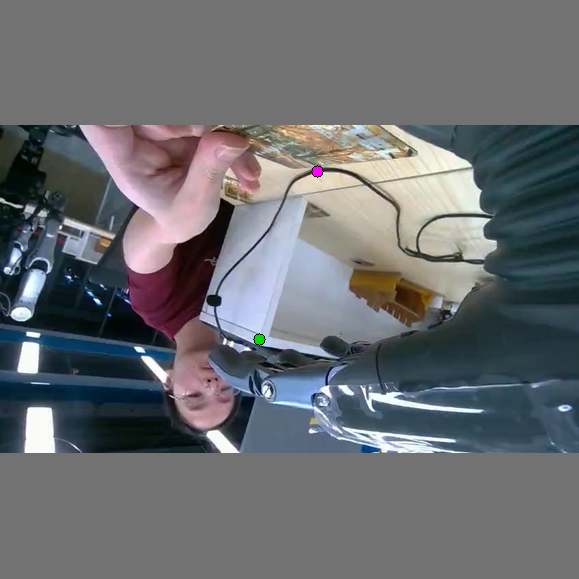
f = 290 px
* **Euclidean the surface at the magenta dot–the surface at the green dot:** 25 cm
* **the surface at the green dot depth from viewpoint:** 44 cm
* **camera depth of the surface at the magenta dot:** 37 cm
